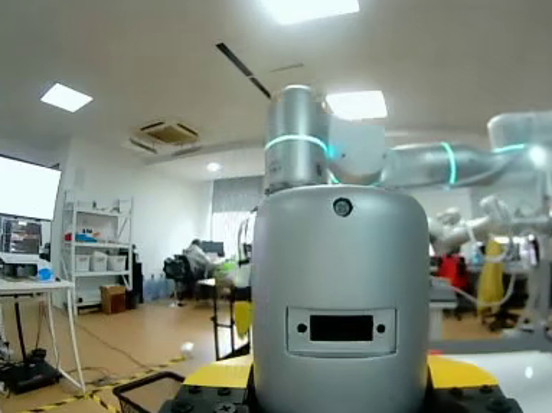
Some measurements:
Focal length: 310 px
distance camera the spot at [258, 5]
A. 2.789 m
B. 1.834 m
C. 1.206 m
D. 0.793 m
B. 1.834 m

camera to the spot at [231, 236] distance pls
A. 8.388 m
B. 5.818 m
B. 5.818 m

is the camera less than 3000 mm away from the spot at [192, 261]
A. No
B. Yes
A. No

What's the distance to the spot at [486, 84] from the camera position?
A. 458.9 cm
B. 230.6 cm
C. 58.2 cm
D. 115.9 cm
B. 230.6 cm

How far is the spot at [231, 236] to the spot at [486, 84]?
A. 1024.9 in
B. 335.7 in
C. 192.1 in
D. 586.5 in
C. 192.1 in

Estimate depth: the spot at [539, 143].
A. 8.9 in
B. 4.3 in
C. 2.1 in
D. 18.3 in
D. 18.3 in

